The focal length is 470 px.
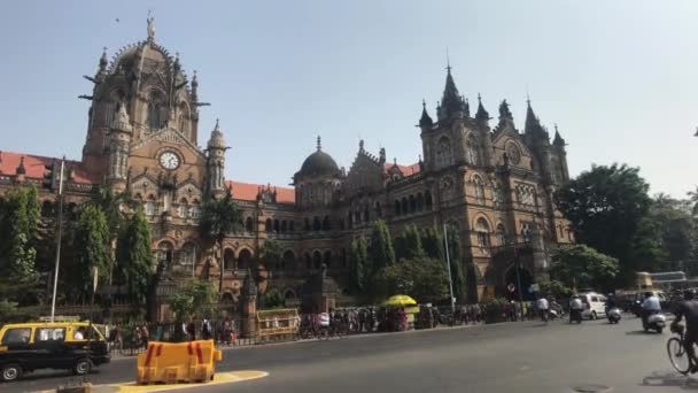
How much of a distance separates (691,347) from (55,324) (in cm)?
1660

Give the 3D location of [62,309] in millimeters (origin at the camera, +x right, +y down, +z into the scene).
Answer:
(-17252, 6811, 28172)

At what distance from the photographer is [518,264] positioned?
40531 mm

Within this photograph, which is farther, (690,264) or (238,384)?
(690,264)

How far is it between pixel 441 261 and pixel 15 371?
100 ft

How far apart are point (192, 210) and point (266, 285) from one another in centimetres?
1086

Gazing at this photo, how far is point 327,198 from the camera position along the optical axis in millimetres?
56781

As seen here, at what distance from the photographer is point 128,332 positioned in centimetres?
2522

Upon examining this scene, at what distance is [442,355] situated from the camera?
1387cm

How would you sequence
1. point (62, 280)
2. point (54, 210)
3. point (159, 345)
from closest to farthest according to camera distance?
point (159, 345), point (62, 280), point (54, 210)

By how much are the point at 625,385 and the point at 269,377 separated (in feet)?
24.5

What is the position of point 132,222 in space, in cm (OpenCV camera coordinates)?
(-1658, 198, 3584)

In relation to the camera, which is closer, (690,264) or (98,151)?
(98,151)

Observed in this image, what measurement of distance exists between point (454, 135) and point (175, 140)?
2893 cm

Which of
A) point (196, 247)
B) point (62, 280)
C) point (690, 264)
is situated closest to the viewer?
point (62, 280)

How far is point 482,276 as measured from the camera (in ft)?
140

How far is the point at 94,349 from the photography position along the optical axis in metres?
14.8

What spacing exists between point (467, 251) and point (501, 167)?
1087 centimetres

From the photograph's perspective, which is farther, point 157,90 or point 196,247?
point 157,90

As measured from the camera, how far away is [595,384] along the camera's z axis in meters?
8.52

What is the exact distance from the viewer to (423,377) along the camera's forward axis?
10.1 metres

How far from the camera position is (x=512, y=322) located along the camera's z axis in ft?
104

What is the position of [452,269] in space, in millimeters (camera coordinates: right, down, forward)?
(8767, 6152, 39469)
